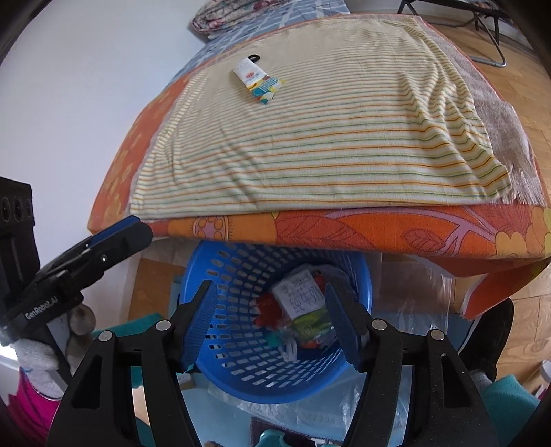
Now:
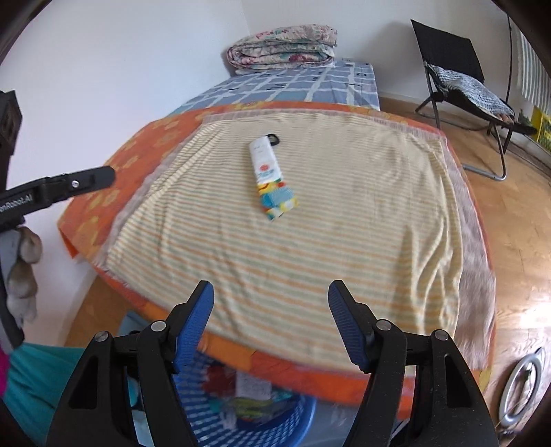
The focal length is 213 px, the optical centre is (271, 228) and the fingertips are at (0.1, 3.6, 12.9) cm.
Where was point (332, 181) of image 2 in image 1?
[314, 62]
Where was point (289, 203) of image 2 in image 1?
[277, 84]
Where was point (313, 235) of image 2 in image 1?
[307, 99]
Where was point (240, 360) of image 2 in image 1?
[265, 231]
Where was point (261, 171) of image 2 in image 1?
[247, 78]
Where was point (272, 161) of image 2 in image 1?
[256, 68]
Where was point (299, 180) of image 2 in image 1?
[283, 71]
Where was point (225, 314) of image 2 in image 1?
[240, 191]
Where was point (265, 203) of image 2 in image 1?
[257, 94]
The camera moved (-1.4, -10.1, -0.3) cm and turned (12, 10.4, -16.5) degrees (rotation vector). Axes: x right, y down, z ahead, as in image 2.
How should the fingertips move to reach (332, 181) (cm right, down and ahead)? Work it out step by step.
In image 1: (314, 62)
Lens distortion: too large to triangulate
Depth by eye ≈ 30.1 cm
Right of the camera ≈ 9.1 cm
Down from the camera ≈ -7.0 cm
Offset = (right, down, depth) − fingertips = (9.1, -7.0, 30.1) − (0.1, 3.6, 12.9) = (9.0, -10.6, 17.2) cm
Is that point where the fingertips would close? no
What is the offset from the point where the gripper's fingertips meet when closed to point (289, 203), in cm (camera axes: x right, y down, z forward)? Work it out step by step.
In image 1: (277, 84)
Lens distortion: too large to triangulate
Depth by eye ≈ 27.1 cm
Right of the camera ≈ 2.4 cm
Down from the camera ≈ -3.3 cm
Offset = (right, down, depth) − fingertips = (2.4, -3.3, 27.1) − (0.1, 3.6, 12.9) = (2.3, -6.9, 14.2) cm
Is that point where the fingertips would close? no
